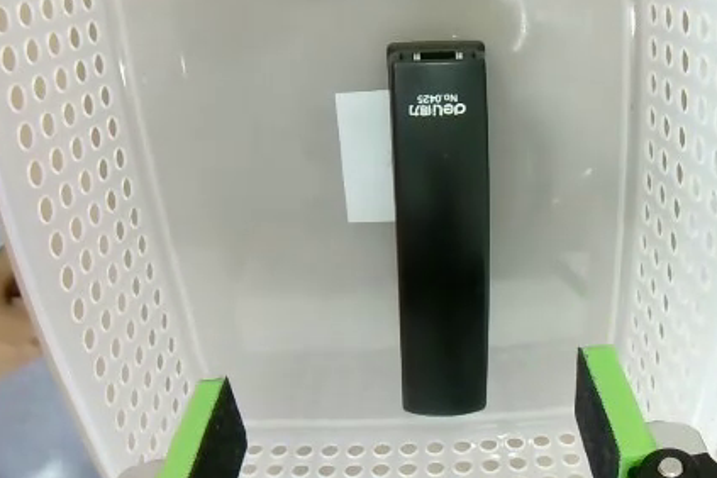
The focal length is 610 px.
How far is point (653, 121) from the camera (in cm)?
19.7
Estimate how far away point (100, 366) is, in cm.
20.1
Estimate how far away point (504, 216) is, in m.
0.226
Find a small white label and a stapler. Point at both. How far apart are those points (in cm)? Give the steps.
Small white label: at (365, 155), depth: about 22.2 cm
Stapler: at (439, 227), depth: about 18.2 cm
Difference in the image plane: about 3.3 cm
Depth difference = 22.2 - 18.2 = 4.0 cm
Distance = sqrt(difference in the image plane^2 + depth difference^2) = sqrt(3.3^2 + 4.0^2) = 5.2 cm
